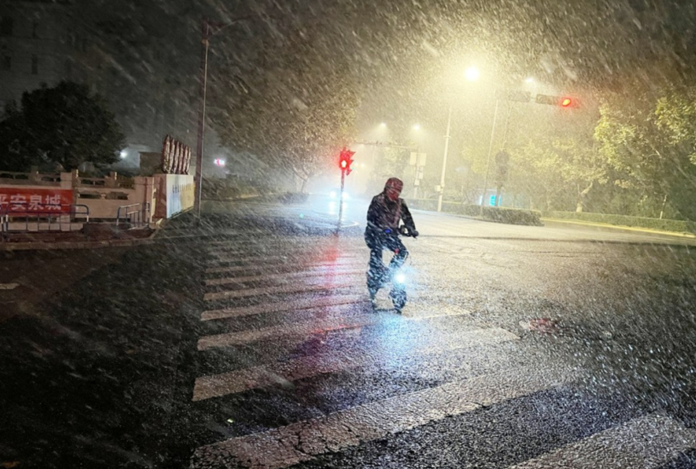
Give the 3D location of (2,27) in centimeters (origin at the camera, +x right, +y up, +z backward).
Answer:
(-2980, 1791, -4291)

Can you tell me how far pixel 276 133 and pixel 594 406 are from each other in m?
37.7

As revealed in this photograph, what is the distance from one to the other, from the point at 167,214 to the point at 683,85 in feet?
98.1

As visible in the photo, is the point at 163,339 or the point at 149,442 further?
the point at 163,339

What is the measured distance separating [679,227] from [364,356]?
3867cm

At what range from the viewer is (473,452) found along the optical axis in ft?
11.2

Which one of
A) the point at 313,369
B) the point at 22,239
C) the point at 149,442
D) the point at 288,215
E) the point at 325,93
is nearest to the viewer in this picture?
the point at 149,442

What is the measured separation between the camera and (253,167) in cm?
6549

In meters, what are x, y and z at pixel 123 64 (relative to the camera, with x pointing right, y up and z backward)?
(-23.44, 17.79, -51.70)

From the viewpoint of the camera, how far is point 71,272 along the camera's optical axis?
9405 mm

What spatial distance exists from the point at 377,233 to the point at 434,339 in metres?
1.90

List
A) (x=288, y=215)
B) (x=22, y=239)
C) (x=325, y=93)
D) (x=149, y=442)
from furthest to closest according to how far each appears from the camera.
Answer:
(x=325, y=93), (x=288, y=215), (x=22, y=239), (x=149, y=442)

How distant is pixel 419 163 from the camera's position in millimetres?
44915

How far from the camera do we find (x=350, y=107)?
4106 centimetres

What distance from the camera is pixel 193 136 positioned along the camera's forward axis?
6248 centimetres

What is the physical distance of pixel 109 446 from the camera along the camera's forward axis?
332cm

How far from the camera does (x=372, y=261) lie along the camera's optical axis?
747 centimetres

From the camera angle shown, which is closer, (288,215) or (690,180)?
(288,215)

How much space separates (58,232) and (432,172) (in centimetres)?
5796

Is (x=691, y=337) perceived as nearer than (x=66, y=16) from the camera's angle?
Yes

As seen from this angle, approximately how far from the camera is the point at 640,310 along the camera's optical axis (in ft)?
26.9

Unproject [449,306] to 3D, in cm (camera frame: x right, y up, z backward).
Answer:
(163, -114, -781)

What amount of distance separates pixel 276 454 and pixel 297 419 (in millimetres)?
526
